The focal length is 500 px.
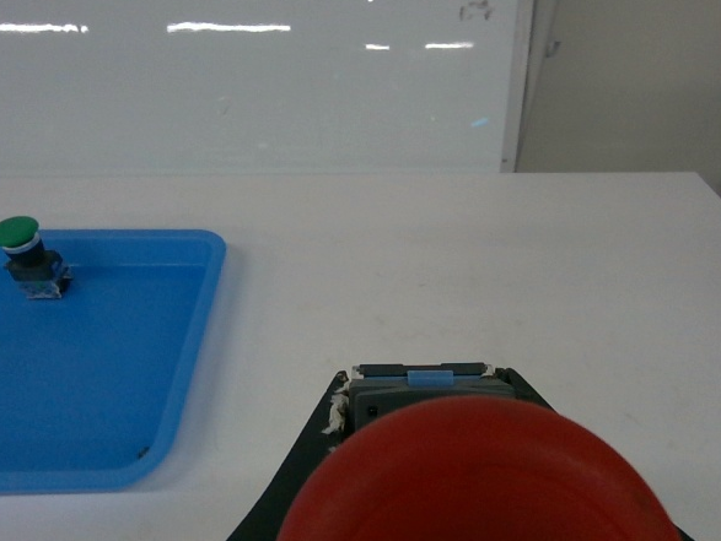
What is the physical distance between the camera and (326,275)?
511 mm

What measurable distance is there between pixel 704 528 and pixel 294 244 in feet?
1.420

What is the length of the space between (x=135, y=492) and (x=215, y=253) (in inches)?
8.69

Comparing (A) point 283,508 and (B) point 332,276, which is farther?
(B) point 332,276

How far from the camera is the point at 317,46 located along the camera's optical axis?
1.962ft

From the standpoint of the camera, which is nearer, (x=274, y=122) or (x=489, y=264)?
(x=489, y=264)

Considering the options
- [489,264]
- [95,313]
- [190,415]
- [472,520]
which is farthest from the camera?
[489,264]

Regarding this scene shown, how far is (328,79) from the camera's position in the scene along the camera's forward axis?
61.5cm

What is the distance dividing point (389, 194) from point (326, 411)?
0.550 meters

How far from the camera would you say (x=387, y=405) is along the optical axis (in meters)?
0.084

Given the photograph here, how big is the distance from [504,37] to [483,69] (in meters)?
0.043

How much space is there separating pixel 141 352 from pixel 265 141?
32.5 centimetres

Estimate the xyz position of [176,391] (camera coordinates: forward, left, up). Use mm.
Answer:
(374, 138, -91)

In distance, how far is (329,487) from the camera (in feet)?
0.217

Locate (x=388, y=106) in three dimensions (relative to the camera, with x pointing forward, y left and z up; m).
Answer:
(0.632, -0.036, 0.209)

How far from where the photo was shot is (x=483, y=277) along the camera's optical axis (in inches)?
20.18

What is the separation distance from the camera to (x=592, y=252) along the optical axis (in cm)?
54.3

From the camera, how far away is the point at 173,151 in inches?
25.55

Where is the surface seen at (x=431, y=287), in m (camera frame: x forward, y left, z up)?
(0.502, -0.072, -0.018)

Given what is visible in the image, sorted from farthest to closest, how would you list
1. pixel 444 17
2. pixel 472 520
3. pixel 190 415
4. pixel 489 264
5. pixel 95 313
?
1. pixel 444 17
2. pixel 489 264
3. pixel 95 313
4. pixel 190 415
5. pixel 472 520

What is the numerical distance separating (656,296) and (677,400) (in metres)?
0.126

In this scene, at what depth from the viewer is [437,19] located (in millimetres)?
590

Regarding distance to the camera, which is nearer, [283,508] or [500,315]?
[283,508]
